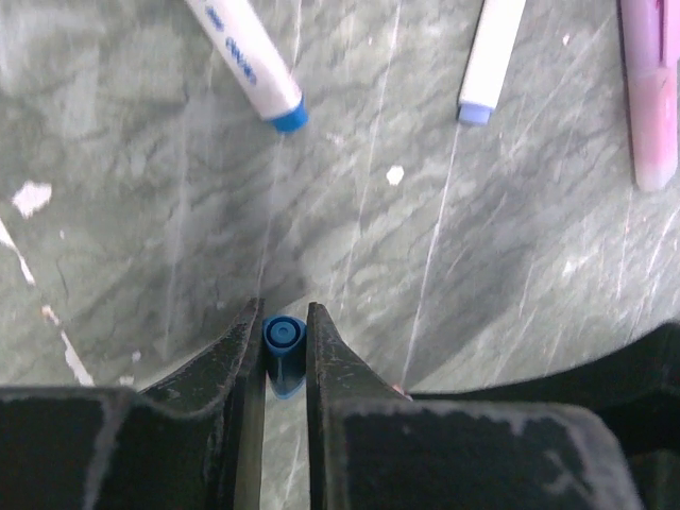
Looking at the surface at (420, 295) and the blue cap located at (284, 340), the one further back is the surface at (420, 295).
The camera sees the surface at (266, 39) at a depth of 4.5 inches.
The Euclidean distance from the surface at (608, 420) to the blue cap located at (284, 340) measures 3.5 inches.
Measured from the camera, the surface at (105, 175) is 4.4 inches away.
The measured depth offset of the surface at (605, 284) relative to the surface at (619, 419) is 6.6 inches.
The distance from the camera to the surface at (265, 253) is 5.7 inches.
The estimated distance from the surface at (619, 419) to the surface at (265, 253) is 4.3 inches.
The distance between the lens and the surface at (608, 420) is 5.0 inches.
